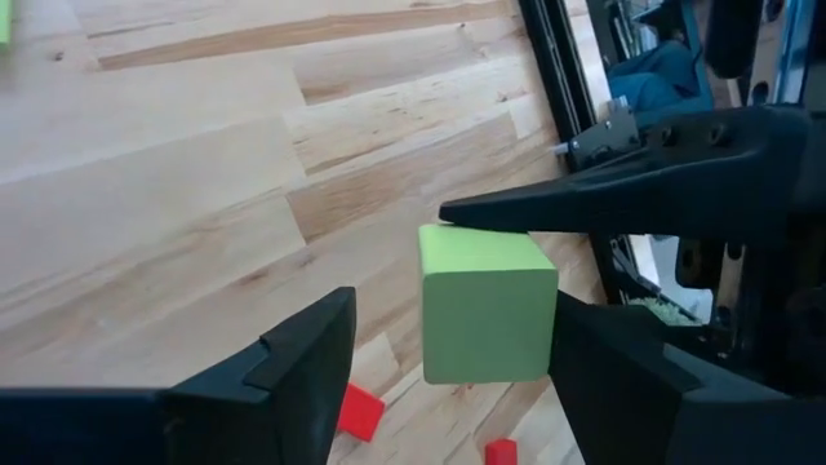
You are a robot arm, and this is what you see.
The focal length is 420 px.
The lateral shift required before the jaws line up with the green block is 6 millimeters right.
